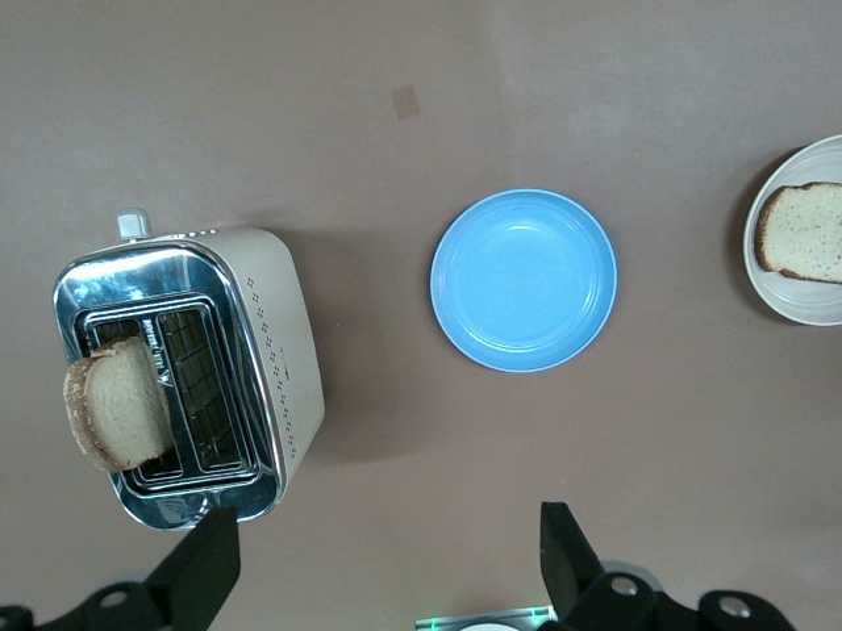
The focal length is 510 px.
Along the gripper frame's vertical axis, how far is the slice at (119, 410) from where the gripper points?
27 millimeters down
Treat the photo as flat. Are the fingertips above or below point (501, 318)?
below
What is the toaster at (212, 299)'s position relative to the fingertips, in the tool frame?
155 millimeters left, 59 millimeters up, 234 millimeters forward
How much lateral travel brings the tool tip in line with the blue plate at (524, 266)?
118 millimeters right
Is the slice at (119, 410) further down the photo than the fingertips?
no
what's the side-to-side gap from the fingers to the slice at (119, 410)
227 millimeters left
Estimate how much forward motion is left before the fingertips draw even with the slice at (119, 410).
226 millimeters
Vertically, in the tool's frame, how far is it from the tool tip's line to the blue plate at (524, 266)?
87 millimeters up
